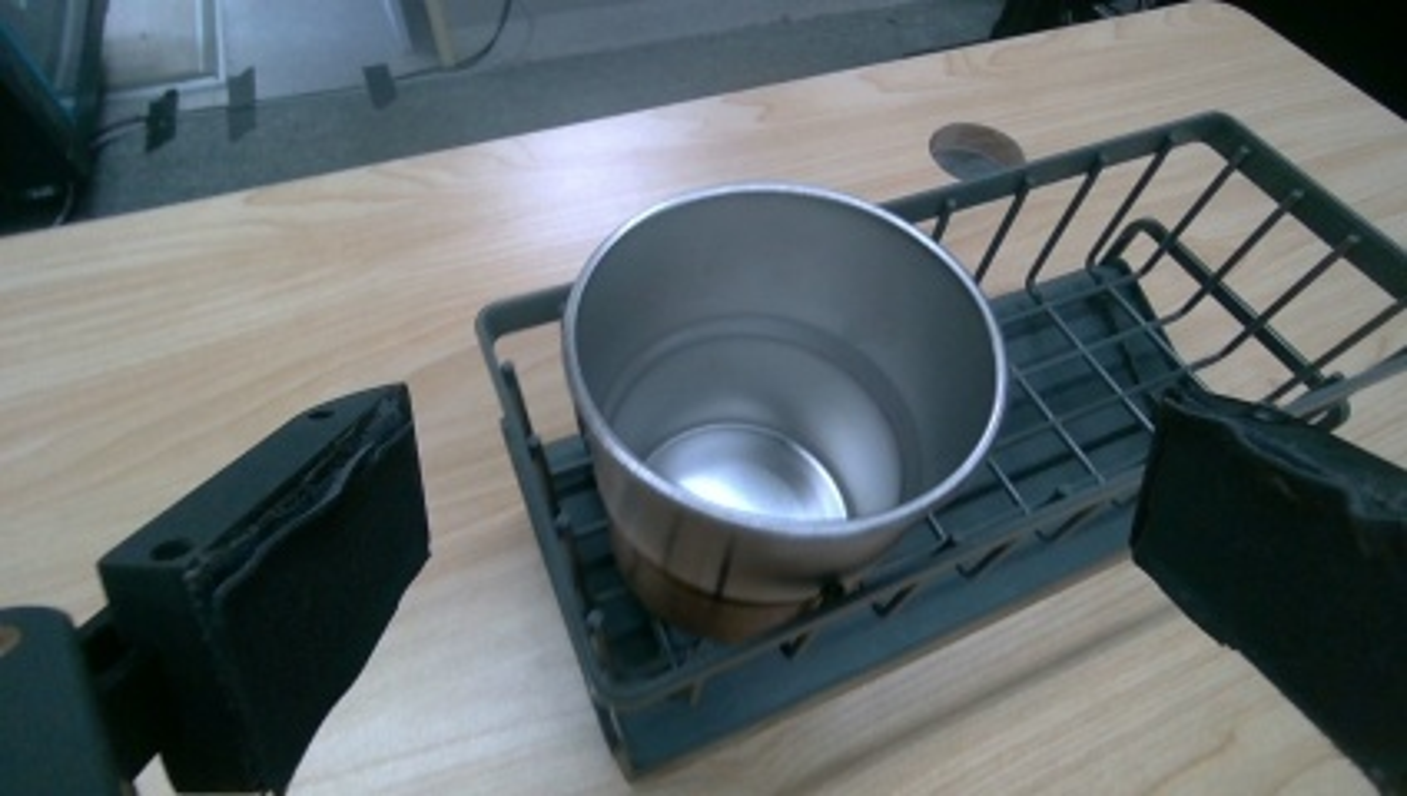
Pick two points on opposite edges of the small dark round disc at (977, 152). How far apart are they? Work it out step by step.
True size ~ 4.8 cm
Edges: (930, 152), (1023, 152)
Size in the image = 1023 - 930 = 93 px
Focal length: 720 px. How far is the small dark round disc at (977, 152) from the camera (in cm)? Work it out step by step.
Depth = focal length * true size / size in the image = 720 * 4.8 / 93 = 37.2 cm
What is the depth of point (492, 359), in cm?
15.7
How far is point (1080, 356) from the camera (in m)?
0.248
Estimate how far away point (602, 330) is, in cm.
14.4
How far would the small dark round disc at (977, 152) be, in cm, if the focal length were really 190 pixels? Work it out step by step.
Depth = focal length * true size / size in the image = 190 * 4.8 / 93 = 9.8 cm
